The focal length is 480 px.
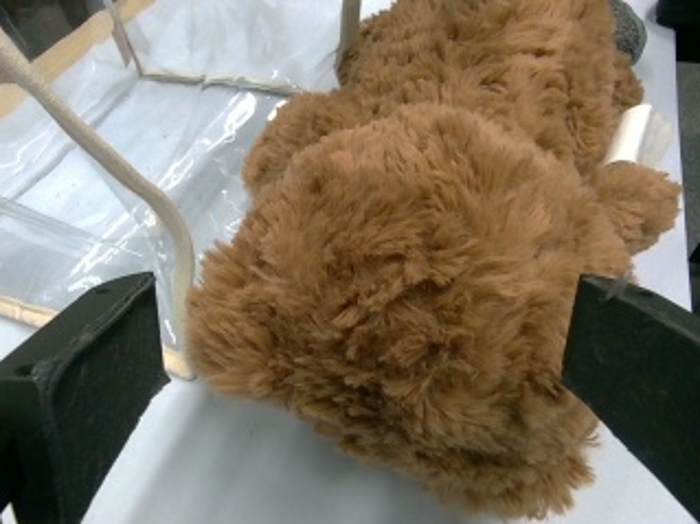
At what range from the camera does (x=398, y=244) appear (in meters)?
0.114

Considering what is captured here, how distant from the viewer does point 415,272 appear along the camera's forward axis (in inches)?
4.39

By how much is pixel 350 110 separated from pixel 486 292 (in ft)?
0.367

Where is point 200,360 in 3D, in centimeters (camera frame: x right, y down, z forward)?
(-4.3, 2.8, 13.5)

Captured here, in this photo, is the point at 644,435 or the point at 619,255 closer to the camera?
the point at 644,435

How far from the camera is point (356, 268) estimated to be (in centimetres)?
11.8

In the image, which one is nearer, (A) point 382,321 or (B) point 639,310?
(B) point 639,310

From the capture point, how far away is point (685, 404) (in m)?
0.070

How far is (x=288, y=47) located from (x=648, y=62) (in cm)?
29.4

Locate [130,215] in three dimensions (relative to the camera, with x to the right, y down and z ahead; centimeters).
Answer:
(-14.5, -3.0, 30.5)

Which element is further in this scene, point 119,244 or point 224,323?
point 119,244

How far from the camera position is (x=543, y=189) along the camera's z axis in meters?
0.117

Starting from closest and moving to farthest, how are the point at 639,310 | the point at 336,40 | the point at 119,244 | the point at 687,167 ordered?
the point at 639,310, the point at 119,244, the point at 336,40, the point at 687,167

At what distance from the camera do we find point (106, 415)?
72 mm

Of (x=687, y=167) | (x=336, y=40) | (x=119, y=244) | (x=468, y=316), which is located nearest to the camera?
(x=468, y=316)

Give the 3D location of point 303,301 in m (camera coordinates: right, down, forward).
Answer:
(-0.012, 0.010, 0.120)

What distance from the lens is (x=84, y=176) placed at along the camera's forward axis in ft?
1.084

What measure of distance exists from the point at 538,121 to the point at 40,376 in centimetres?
16.6

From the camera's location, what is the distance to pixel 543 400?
0.106 m

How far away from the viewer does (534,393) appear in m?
0.106

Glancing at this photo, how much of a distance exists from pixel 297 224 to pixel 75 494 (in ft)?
0.262

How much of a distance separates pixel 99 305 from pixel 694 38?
511 millimetres

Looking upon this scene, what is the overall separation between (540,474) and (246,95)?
34.1 cm
